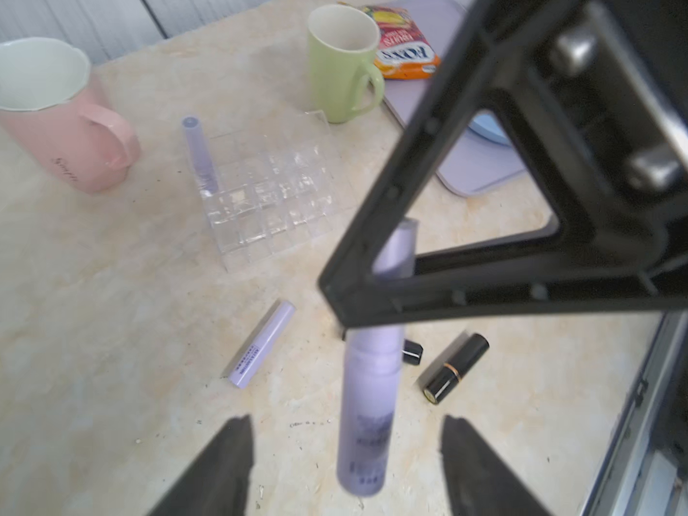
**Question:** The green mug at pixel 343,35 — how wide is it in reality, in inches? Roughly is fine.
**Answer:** Just about 3 in.

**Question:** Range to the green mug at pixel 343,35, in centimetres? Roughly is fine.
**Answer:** Approximately 39 cm.

